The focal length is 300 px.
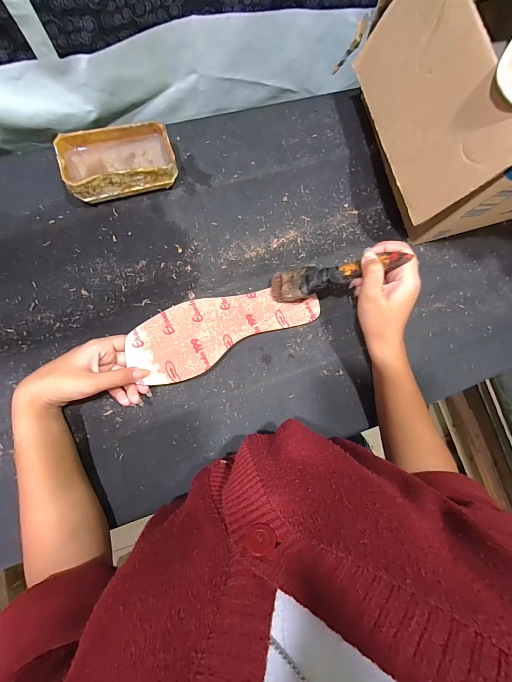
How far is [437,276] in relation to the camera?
42.6 centimetres

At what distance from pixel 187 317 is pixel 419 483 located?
0.280 meters

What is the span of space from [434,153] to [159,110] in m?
0.522

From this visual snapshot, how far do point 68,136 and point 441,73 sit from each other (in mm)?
403

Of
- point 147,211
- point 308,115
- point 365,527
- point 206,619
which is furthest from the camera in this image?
point 308,115

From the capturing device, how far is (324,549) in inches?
7.04

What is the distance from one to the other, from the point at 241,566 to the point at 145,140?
46.1cm

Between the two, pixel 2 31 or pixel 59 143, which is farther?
pixel 2 31

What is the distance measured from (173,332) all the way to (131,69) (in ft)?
1.590

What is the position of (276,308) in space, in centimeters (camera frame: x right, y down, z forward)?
(2.6, -4.1, 38.2)

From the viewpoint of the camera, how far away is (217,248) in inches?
16.52

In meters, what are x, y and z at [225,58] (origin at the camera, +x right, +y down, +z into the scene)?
(-0.057, -0.526, 0.557)

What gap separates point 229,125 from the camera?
1.350 feet

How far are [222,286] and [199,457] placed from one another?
0.705 feet

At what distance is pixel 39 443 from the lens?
28.5 cm

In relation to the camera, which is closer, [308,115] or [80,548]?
[80,548]

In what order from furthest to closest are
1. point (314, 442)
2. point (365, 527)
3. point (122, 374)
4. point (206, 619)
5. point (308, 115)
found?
point (308, 115) > point (122, 374) > point (314, 442) > point (365, 527) > point (206, 619)

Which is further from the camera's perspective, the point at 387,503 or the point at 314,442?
the point at 314,442

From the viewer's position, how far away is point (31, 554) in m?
0.275

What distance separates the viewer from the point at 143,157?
1.245ft

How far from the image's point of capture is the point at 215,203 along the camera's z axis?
40.7 centimetres

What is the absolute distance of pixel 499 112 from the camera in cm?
26.7

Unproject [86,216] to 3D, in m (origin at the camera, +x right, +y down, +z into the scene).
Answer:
(-0.212, -0.156, 0.375)
